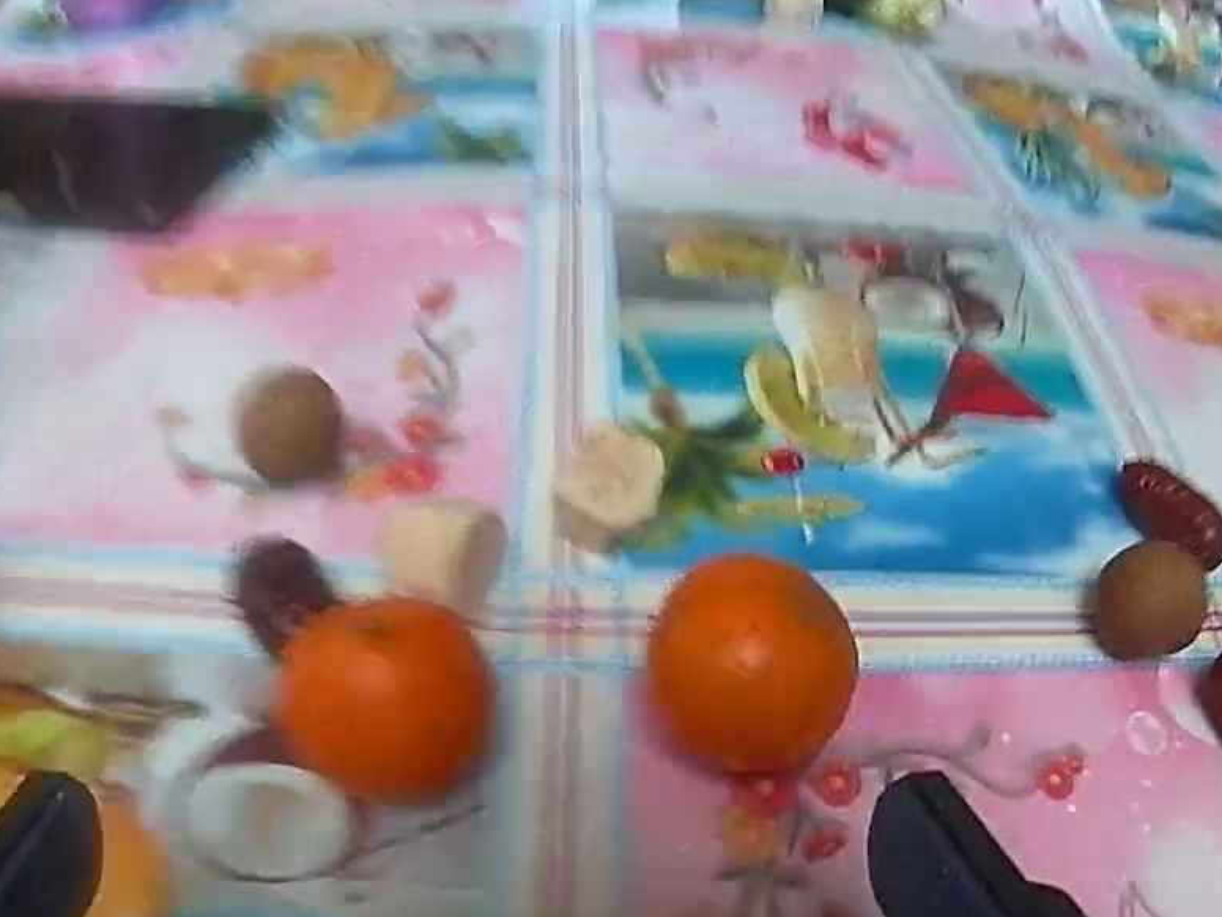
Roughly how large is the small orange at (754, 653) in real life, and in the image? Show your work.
Physical span: about 3.2 cm
Endpoints: (714, 764), (787, 563)
Span in pixels = sqrt((787 - 714)^2 + (764 - 563)^2) = 214 px
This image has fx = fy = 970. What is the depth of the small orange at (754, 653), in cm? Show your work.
Distance from the camera = focal length * physical span / span in pixels = 970 * 3.2 / 214 = 14.5 cm
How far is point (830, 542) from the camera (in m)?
0.184
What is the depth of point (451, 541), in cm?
15.9
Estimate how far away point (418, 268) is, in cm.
24.8
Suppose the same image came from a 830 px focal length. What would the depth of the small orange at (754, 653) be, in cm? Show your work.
Distance from the camera = focal length * physical span / span in pixels = 830 * 3.2 / 214 = 12.4 cm
